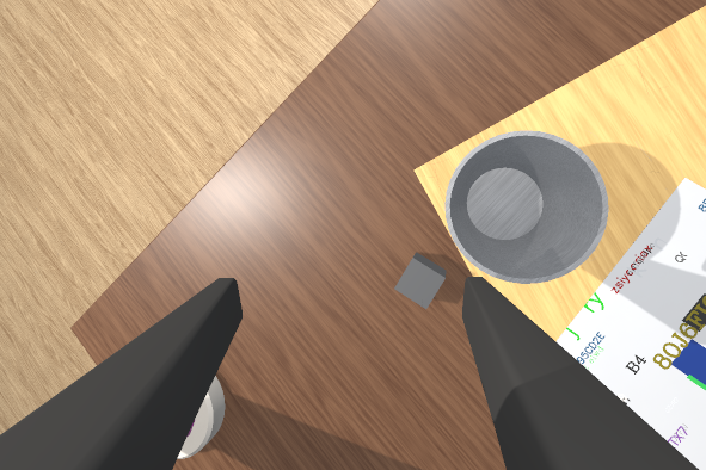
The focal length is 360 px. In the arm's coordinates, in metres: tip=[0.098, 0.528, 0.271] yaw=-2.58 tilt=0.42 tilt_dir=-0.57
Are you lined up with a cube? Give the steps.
Cube: pixel (421, 280)
Spot straight below the gripper: (408, 236)
Error right in the picture ≈ 0.013 m
Error up in the picture ≈ -0.030 m
Picture right, in the arm's axes = (cos(yaw), sin(yaw)) = (cos(-2.58), sin(-2.58)) = (-0.846, -0.533)
Picture up, in the arm's axes = (-sin(yaw), cos(yaw)) = (0.533, -0.846)
Move = error right × picture right + error up × picture up = 0.013 × (-0.846, -0.533) + (-0.030) × (0.533, -0.846) = (-0.027, 0.018) m
Target = tip + move = (0.098, 0.528) + (-0.027, 0.018) = (0.071, 0.546) m
Length of the move = √((-0.027)² + 0.018²) = 0.032 m
Lined up (within 0.02 m)? 0.032 ≥ 0.02, so no
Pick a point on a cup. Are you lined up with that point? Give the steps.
Cup: pixel (526, 206)
Spot straight below the gripper: (408, 236)
Error right in the picture ≈ 0.094 m
Error up in the picture ≈ 0.025 m
Picture right, in the arm's axes = (cos(yaw), sin(yaw)) = (cos(-2.58), sin(-2.58)) = (-0.846, -0.533)
Picture up, in the arm's axes = (-sin(yaw), cos(yaw)) = (0.533, -0.846)
Move = error right × picture right + error up × picture up = 0.094 × (-0.846, -0.533) + 0.025 × (0.533, -0.846) = (-0.066, -0.071) m
Target = tip + move = (0.098, 0.528) + (-0.066, -0.071) = (0.032, 0.457) m
Length of the move = √((-0.066)² + (-0.071)²) = 0.097 m
Lined up (within 0.02 m)? 0.097 ≥ 0.02, so no
